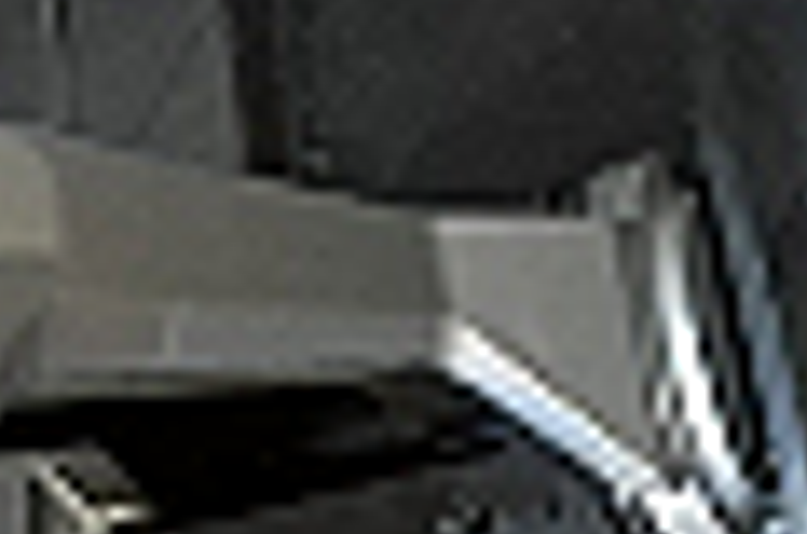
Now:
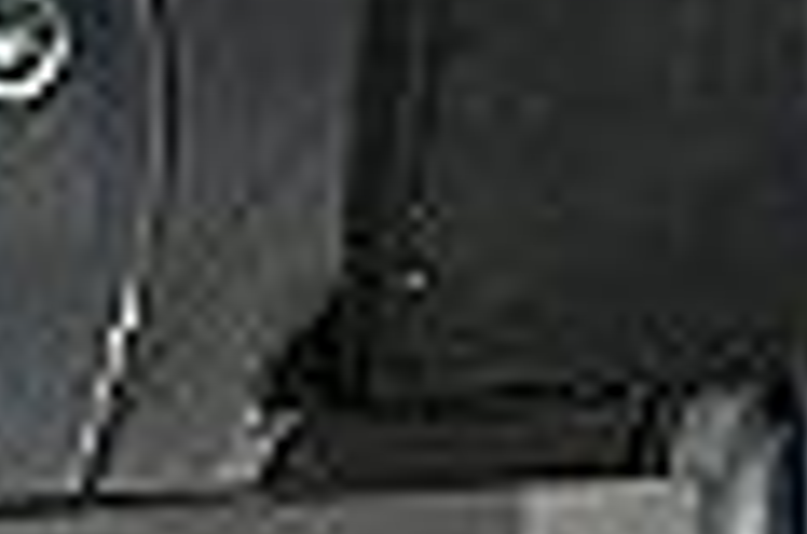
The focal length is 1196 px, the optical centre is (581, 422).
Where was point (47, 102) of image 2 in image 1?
out of view
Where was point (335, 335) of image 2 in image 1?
hidden
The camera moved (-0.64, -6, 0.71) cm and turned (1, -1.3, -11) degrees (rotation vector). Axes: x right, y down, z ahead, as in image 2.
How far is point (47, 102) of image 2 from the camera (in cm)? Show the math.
Same point in image 1: out of view, so can't triangulate
Depth by eye ≈ 54.8 cm
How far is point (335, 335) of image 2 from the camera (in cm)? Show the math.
Same point in image 1: hidden, so can't triangulate
Depth by eye ≈ 48.0 cm
